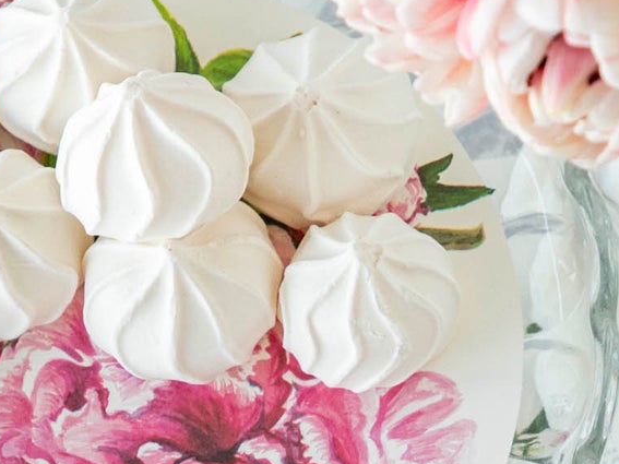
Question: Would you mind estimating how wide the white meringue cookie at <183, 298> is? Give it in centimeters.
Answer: 6

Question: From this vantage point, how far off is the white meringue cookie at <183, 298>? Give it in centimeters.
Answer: 74

